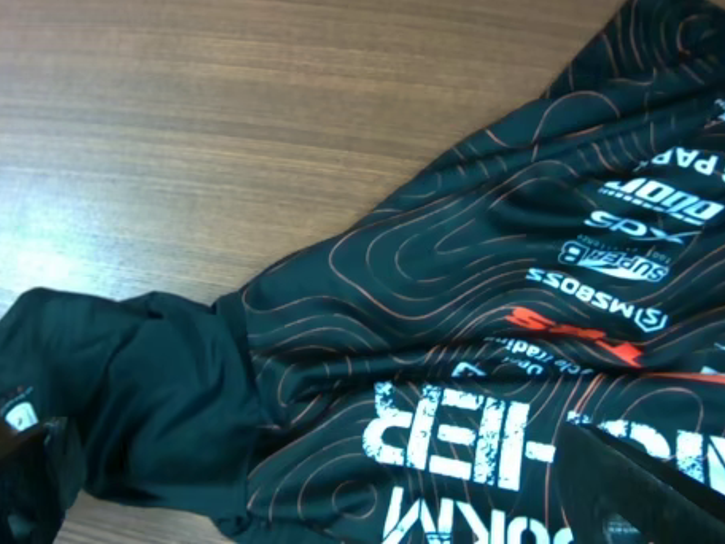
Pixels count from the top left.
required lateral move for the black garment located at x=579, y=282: right
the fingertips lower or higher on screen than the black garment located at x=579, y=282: lower
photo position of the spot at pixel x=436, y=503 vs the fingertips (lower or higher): lower
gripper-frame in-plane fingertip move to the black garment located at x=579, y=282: 16.7 centimetres to the right; 8.2 centimetres down
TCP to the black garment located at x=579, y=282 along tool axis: 22.4 centimetres
